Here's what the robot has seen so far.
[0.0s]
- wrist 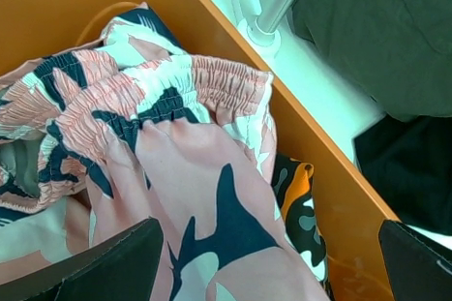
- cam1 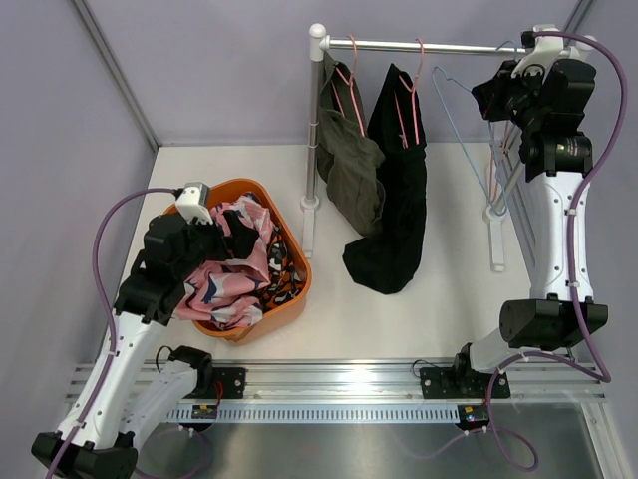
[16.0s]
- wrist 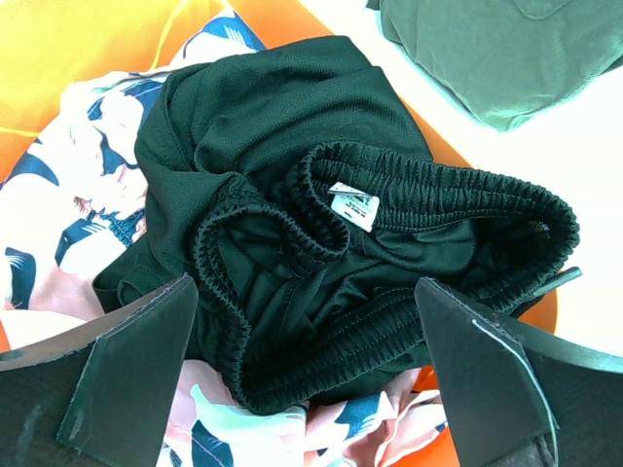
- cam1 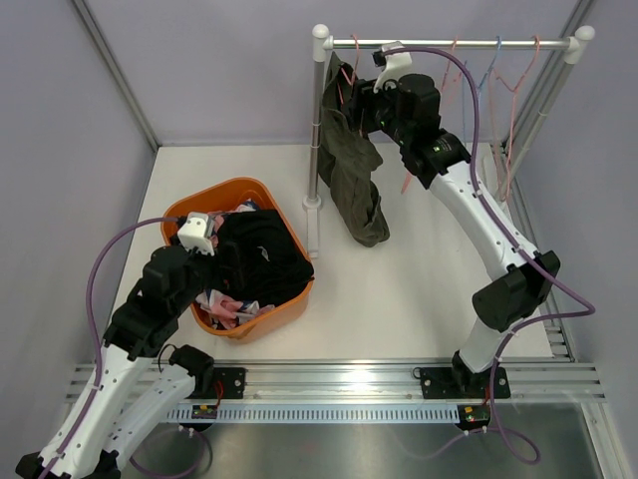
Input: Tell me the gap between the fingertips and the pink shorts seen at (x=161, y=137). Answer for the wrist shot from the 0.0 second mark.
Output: About 0.06 meters
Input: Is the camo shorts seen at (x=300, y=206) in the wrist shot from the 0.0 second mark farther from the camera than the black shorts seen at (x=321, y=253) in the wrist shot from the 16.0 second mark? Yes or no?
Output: Yes
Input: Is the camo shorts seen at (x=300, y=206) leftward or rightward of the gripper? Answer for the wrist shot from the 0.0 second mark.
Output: Right
